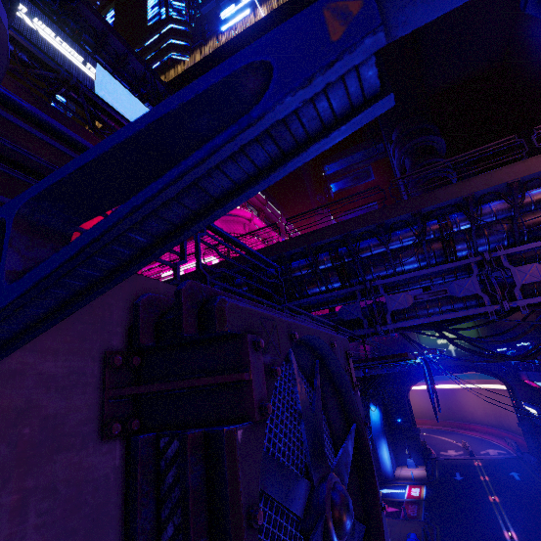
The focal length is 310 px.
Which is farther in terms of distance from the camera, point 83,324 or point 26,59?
point 26,59

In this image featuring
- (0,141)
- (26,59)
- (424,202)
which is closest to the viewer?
(0,141)

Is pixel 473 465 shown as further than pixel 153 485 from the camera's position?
Yes

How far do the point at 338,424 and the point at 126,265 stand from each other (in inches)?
206

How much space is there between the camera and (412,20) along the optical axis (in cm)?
59

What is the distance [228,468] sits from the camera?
1.92 metres

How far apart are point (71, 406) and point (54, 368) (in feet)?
0.94

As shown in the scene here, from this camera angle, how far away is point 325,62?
20.1 inches

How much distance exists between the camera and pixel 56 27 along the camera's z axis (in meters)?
27.2

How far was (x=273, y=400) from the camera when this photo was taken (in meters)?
3.58

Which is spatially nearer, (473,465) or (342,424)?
(342,424)

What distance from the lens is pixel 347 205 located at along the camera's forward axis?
217 ft

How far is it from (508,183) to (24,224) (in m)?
15.5

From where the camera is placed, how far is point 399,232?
1482 cm

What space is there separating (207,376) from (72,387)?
924mm

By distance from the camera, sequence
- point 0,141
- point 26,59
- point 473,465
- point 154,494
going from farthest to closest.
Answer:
1. point 473,465
2. point 26,59
3. point 0,141
4. point 154,494

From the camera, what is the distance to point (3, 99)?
240 centimetres

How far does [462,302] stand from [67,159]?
1560 cm

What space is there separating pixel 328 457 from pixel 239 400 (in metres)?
3.14

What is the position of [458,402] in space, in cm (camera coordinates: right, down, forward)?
(3726, 2638, 6252)

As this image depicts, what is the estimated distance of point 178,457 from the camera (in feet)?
6.86

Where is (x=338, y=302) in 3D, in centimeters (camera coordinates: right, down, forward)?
(353, 173, 1653)

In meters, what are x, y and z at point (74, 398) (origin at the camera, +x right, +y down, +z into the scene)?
(-1.34, 0.88, 2.08)
